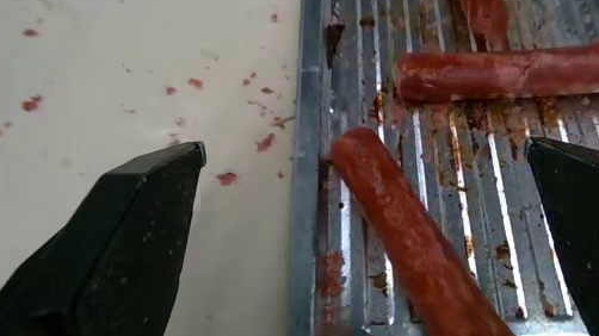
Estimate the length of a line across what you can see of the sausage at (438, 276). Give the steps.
Physical span ≈ 1.8 cm
Edge pixels: (408, 298), (461, 261)
Span in pixels = √((461 - 408)² + (298 - 261)²) = 65 px
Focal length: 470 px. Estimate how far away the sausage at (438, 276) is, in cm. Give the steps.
Distance = focal length × physical span / span in pixels = 470 × 1.8 / 65 = 13.0 cm
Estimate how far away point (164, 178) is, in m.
0.079
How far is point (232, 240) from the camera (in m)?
0.154
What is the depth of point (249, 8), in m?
0.202
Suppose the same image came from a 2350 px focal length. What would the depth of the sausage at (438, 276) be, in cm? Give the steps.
Distance = focal length × physical span / span in pixels = 2350 × 1.8 / 65 = 65.1 cm
